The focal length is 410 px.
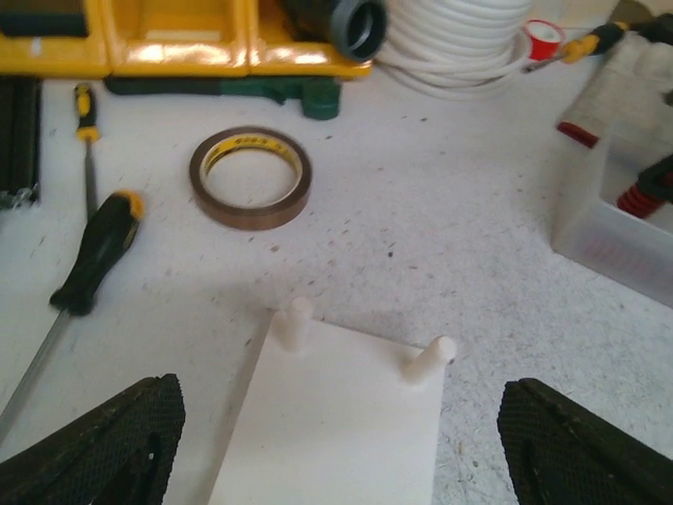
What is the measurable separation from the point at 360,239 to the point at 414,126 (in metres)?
0.16

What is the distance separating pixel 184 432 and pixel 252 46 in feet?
1.07

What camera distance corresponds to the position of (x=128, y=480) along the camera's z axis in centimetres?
7.9

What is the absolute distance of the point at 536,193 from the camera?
393 millimetres

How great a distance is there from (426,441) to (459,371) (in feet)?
0.19

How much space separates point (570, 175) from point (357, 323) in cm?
28.1

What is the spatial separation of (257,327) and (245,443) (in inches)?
3.02

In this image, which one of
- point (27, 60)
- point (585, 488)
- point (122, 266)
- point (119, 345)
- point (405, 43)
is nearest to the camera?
point (585, 488)

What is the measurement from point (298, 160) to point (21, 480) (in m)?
0.32

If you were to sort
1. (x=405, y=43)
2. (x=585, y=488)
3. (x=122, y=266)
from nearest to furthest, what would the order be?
(x=585, y=488) → (x=122, y=266) → (x=405, y=43)

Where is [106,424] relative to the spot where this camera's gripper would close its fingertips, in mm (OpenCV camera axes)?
(-40, -6, -27)

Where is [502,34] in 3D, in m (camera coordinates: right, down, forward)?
(0.163, -0.229, 0.416)

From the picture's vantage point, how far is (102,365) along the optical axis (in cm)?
25.8

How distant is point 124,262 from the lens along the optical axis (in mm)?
297

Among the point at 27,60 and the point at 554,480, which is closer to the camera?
the point at 554,480

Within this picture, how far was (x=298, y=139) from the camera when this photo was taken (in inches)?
15.22

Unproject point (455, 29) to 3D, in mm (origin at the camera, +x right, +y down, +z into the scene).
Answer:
(111, -224, 400)

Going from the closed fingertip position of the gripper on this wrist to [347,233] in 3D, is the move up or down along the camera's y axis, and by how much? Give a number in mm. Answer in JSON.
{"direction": "up", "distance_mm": 54}

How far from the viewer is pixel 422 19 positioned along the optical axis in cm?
40.2

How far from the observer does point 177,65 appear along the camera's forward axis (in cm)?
37.0

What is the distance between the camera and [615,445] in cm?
6.2

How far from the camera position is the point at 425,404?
0.848 feet

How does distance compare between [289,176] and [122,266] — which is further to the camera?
[289,176]

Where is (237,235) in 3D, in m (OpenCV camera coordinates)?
(-0.083, -0.018, 0.322)

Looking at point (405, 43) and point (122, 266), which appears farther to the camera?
point (405, 43)

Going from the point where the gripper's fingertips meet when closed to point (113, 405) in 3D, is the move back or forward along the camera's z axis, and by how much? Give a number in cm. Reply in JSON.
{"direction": "back", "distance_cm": 2.2}

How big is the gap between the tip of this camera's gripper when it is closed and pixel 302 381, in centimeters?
17.1
